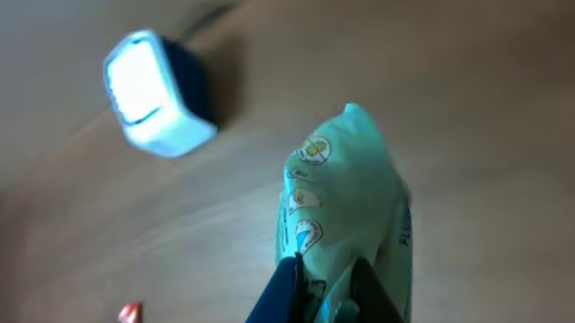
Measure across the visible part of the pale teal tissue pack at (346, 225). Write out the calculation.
True span ≈ 4.1 cm
Edge pixels: (277, 229), (411, 222)
Apparent span = √((411 − 277)² + (229 − 222)²) = 134 px
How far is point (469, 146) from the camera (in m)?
0.270
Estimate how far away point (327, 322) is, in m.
0.079
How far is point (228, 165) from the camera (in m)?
0.418
